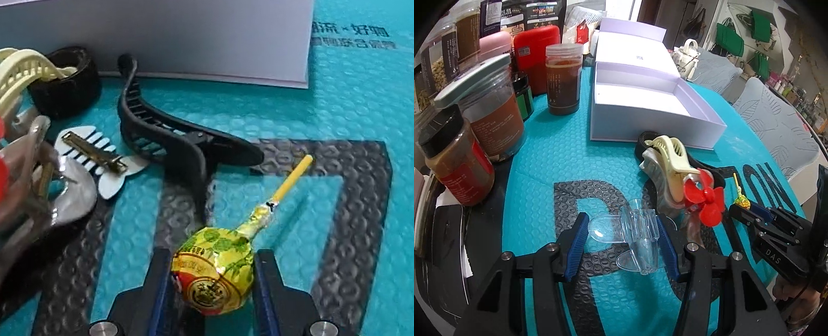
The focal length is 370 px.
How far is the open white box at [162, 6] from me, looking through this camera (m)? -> 0.182 m
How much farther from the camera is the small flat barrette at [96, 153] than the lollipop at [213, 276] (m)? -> 0.075 m
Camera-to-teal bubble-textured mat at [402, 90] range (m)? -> 0.199 m
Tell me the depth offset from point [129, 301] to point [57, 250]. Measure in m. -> 0.060 m
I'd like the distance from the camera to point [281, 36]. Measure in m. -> 0.183 m
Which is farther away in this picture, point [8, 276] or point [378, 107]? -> Point [378, 107]
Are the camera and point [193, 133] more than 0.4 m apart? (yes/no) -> No
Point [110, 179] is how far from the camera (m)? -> 0.168 m
